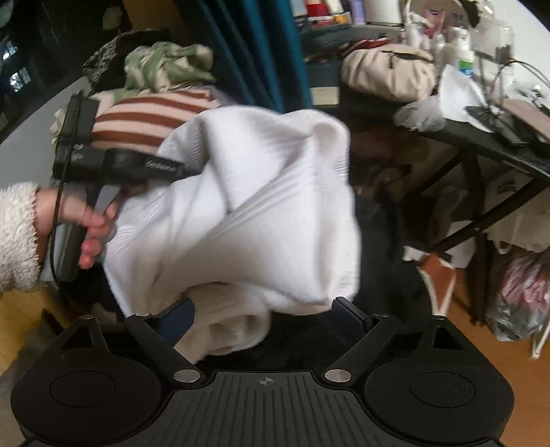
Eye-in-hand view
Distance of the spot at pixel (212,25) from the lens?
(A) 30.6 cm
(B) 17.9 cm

(A) 30.6 cm

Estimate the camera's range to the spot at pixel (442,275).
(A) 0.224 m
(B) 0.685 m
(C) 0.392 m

(C) 0.392 m

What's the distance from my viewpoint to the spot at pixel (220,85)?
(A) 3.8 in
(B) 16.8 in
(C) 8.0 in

(B) 16.8 in

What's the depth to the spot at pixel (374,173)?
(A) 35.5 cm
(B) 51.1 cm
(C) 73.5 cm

(C) 73.5 cm

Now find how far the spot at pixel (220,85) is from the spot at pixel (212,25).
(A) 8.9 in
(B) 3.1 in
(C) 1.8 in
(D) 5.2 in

(D) 5.2 in

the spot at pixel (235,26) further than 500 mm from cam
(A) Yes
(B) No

(B) No

